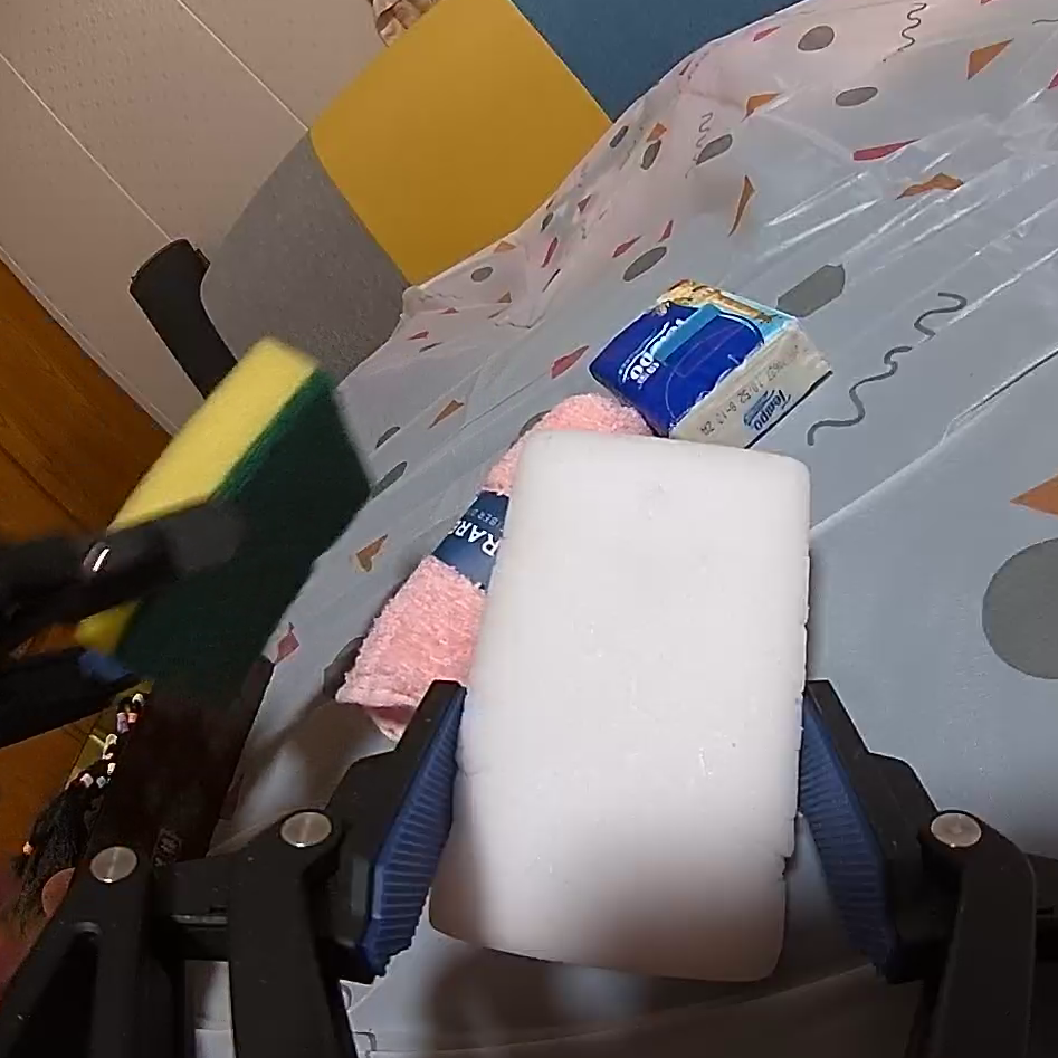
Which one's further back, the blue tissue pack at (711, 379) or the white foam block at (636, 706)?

blue tissue pack

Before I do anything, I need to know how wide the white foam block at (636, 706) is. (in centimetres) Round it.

6

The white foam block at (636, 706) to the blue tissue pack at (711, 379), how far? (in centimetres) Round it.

11

